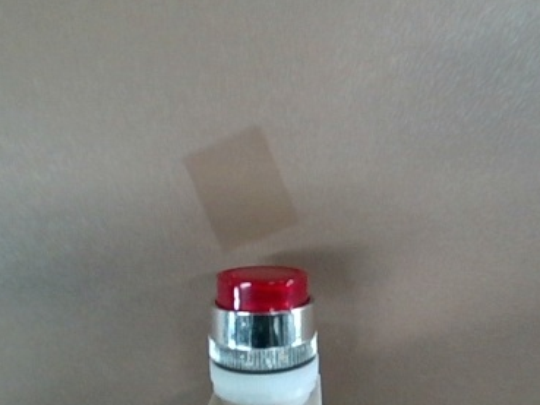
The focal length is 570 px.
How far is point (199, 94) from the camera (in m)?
0.15
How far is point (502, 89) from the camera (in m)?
0.15
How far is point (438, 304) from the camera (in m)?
0.16
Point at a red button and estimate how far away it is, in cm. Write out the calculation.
Position in the image: (258, 290)
Edge pixels: (217, 289), (308, 289)
Apparent size = 308 - 217 = 91 px
True size ≈ 2.3 cm
Distance = focal length × true size / apparent size = 570 × 2.3 / 91 = 14.4 cm
